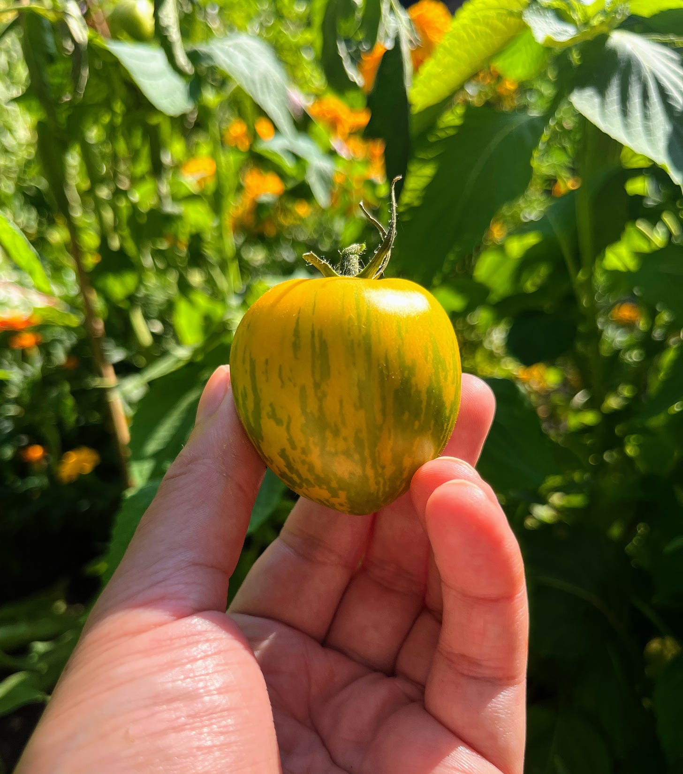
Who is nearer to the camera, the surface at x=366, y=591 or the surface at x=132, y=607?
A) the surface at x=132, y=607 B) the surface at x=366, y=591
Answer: A) the surface at x=132, y=607
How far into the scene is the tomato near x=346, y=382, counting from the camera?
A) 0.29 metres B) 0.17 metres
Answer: B) 0.17 metres
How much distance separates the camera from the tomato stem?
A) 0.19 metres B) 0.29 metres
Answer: A) 0.19 metres
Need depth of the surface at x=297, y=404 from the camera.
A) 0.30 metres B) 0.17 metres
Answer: B) 0.17 metres
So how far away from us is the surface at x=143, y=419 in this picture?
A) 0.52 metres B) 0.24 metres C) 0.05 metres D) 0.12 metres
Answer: B) 0.24 metres
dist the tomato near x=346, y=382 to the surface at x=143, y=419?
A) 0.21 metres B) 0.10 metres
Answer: B) 0.10 metres
